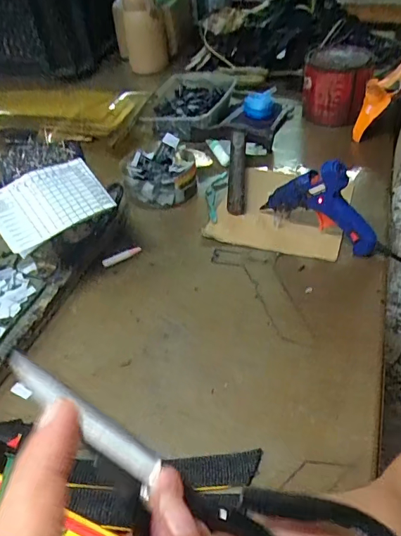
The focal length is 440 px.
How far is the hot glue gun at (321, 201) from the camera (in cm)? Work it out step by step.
Edges: (270, 194), (377, 247)
True size ~ 13.1 cm
Size in pixels = sqrt((377 - 270)**2 + (247 - 194)**2) = 119 px
Distance from the camera = focal length * true size / size in pixels = 440 * 13.1 / 119 = 48.4 cm
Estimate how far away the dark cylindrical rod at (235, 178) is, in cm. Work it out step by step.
Edges: (237, 131), (235, 215)
True size ~ 11.3 cm
Size in pixels = sqrt((237 - 235)**2 + (215 - 131)**2) = 84 px
Distance from the camera = focal length * true size / size in pixels = 440 * 11.3 / 84 = 59.2 cm
